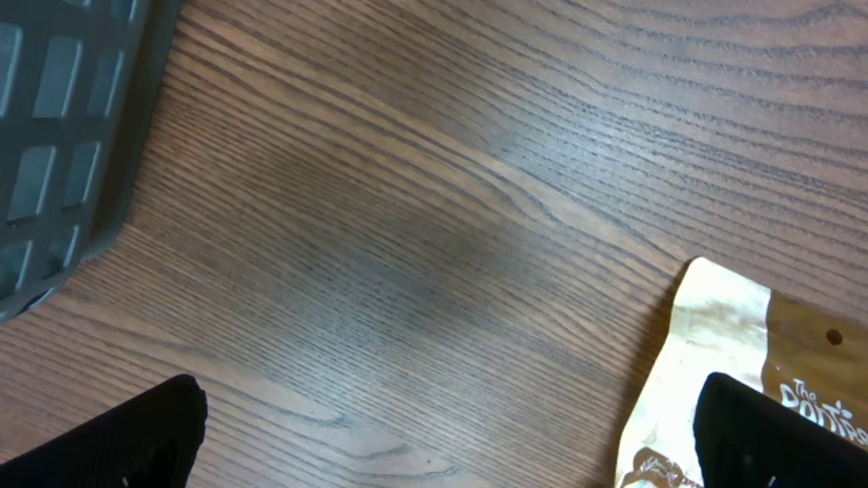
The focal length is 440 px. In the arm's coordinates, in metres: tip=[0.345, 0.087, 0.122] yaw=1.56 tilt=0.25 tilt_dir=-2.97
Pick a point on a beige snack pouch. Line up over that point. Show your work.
Beige snack pouch: pixel (749, 334)
Going straight down, the gripper lands at: (447, 258)
Offset right in the image ≈ 0.155 m
Offset up in the image ≈ -0.037 m
Image right, in the arm's axes = (cos(yaw), sin(yaw)) = (cos(1.56), sin(1.56)) = (0.011, 1.000)
Image up, in the arm's axes = (-sin(yaw), cos(yaw)) = (-1.000, 0.011)
Move = offset right · image right + offset up · image up = 0.155 · (0.011, 1.000) + (-0.037) · (-1.000, 0.011) = (0.039, 0.155) m
Target = tip + move = (0.345, 0.087) + (0.039, 0.155) = (0.384, 0.242) m
Length of the move = √(0.039² + 0.155²) = 0.160 m
Lined up before the move (within 0.02 m)? 0.160 ≥ 0.02, so no
